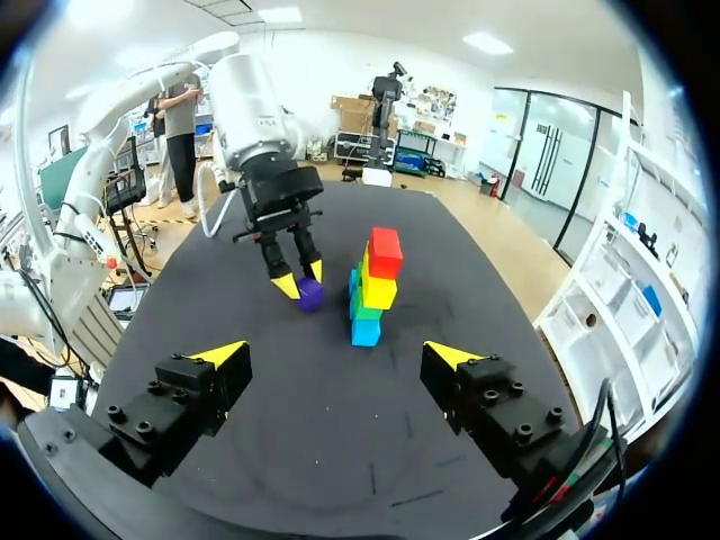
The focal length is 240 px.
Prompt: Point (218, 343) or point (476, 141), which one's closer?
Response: Point (218, 343).

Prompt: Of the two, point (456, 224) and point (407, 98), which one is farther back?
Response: Point (407, 98).

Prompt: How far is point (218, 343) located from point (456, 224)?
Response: 0.63 m.

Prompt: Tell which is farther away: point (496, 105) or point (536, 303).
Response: Point (496, 105).

